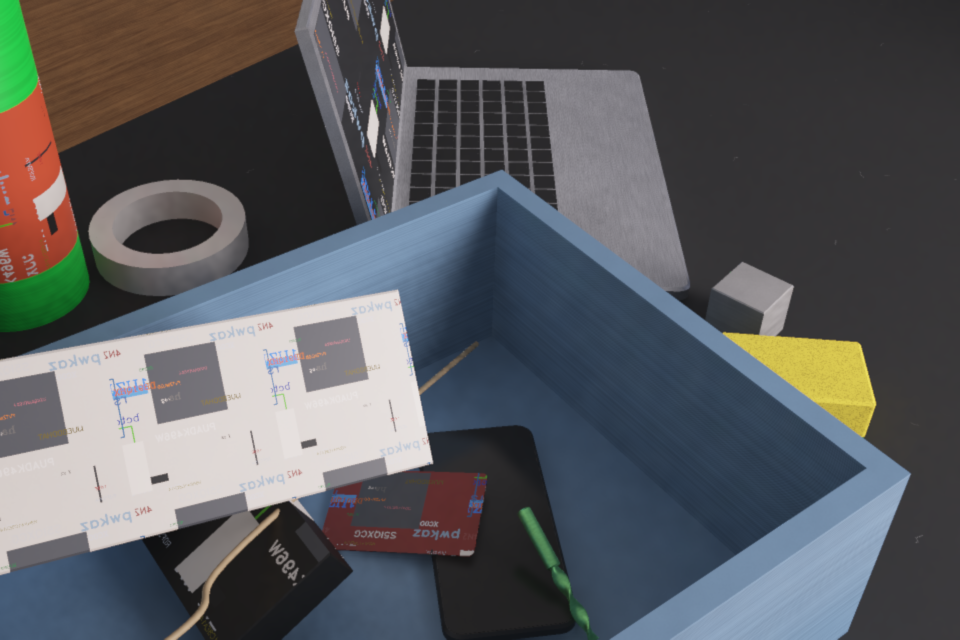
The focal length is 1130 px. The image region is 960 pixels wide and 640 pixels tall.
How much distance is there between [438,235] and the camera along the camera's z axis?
2.164ft

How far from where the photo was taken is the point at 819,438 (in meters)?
0.521

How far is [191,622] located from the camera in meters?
0.489

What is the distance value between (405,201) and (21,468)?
517 millimetres

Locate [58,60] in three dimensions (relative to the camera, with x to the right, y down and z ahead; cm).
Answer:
(-94.5, -58.2, 252.7)

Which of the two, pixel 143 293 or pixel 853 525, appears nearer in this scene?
pixel 853 525

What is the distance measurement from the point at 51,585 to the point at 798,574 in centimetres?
37.4

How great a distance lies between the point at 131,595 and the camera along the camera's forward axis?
0.581 m

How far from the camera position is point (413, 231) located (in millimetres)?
645

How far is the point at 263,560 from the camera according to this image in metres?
0.547

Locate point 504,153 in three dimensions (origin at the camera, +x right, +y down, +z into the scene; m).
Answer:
(0.020, -0.133, 0.899)

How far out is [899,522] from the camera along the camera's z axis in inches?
24.97

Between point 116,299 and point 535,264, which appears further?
point 116,299

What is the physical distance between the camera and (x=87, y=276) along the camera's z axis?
30.57 inches

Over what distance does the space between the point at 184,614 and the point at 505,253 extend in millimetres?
278

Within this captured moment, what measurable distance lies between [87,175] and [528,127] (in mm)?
354

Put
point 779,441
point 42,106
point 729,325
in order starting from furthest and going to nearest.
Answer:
1. point 729,325
2. point 42,106
3. point 779,441
